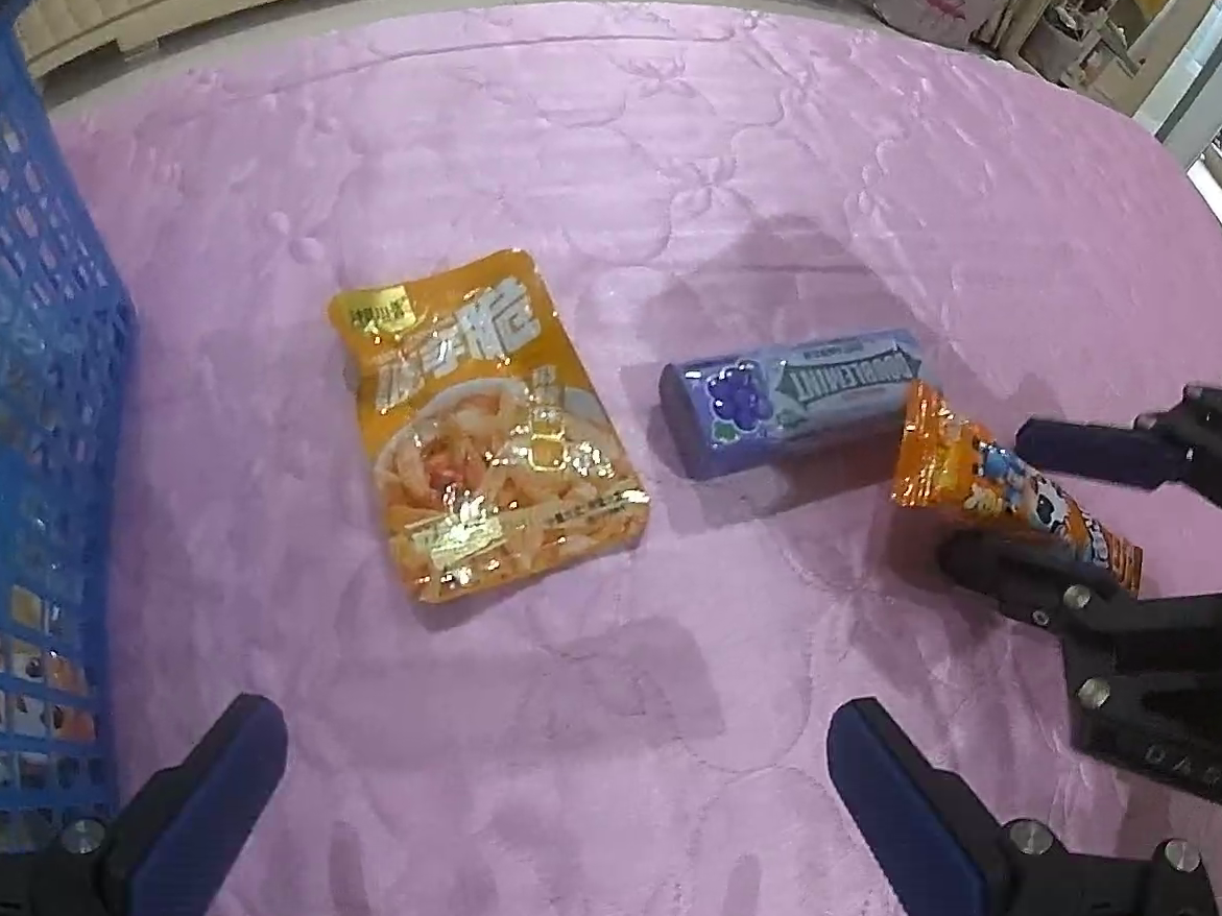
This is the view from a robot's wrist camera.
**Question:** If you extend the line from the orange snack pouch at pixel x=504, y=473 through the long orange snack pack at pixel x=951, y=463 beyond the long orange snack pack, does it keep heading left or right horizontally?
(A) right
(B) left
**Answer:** (A)

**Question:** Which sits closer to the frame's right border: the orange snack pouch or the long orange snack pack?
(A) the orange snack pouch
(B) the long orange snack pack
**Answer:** (B)

